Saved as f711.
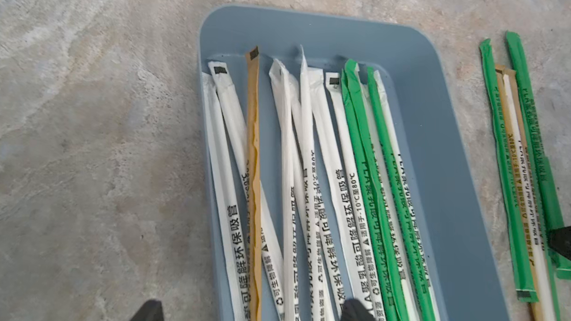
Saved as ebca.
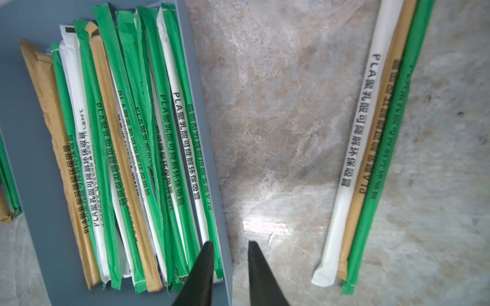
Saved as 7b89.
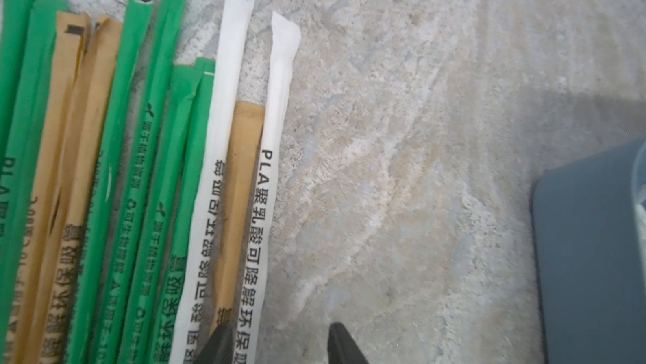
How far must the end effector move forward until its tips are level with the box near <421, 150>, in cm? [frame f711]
14.9
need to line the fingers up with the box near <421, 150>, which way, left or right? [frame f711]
right
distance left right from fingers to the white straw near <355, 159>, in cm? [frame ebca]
right by 8.8
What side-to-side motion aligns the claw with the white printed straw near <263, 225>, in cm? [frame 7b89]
left by 0.8
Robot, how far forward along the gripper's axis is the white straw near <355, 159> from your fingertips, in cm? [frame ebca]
5.2
